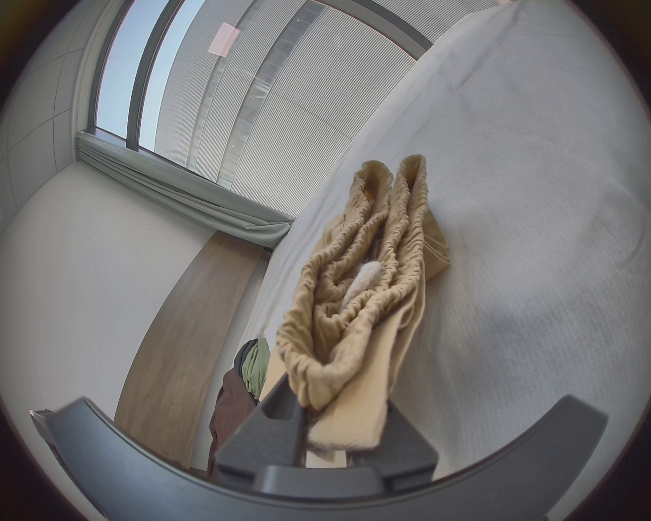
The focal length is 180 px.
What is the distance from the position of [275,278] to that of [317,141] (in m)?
0.796

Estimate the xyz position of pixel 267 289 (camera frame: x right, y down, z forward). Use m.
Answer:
(-0.253, 0.123, 0.754)

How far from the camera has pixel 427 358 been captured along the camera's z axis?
0.301 feet

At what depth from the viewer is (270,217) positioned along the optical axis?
1150mm

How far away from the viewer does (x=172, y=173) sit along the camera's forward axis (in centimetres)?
87.7

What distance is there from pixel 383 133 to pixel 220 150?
108.4cm

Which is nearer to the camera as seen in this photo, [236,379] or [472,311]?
[472,311]

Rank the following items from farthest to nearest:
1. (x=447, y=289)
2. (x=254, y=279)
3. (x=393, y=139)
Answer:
1. (x=254, y=279)
2. (x=393, y=139)
3. (x=447, y=289)

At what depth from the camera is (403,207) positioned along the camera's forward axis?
0.095m

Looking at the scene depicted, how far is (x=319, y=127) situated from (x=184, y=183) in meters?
0.937

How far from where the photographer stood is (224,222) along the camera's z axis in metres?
1.097

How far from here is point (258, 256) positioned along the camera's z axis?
1.259 metres

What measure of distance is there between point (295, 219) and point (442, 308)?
1187 mm

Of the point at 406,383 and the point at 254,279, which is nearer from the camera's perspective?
the point at 406,383

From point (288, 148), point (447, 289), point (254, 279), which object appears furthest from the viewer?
point (254, 279)

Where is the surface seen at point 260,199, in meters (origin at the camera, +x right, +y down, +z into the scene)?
(-0.448, -0.433, 1.155)

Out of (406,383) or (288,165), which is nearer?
(406,383)

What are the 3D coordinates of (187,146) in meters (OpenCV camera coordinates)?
(-0.971, -0.818, 0.907)

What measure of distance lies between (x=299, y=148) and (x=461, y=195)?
3.427ft

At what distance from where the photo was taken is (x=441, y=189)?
0.459 ft

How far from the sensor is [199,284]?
2.960 feet

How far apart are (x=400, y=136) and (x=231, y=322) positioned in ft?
3.600

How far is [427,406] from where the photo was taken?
7.4cm
